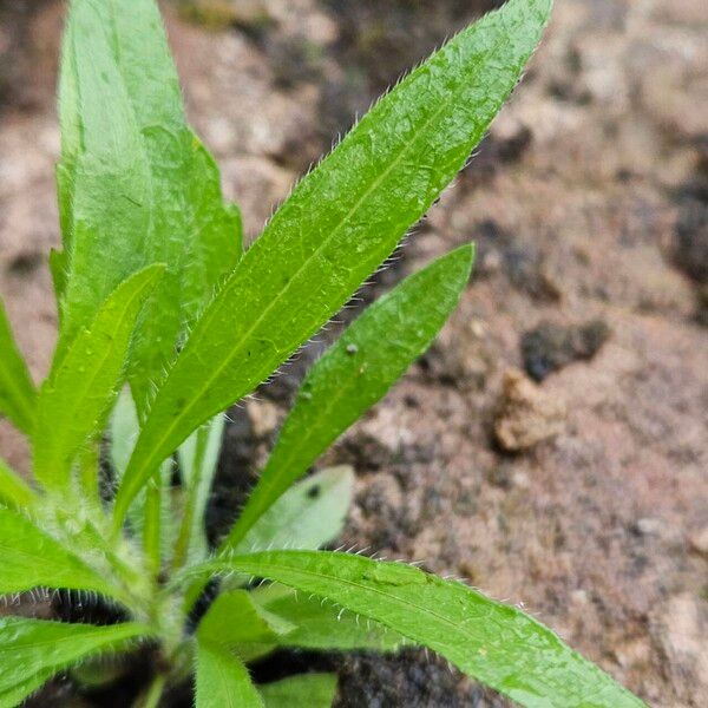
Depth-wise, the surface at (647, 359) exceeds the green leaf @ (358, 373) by 1 inch.
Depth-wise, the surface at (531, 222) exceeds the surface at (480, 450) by 1 inch.
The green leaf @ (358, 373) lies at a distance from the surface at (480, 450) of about 1 inch.
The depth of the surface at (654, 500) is 6 inches.
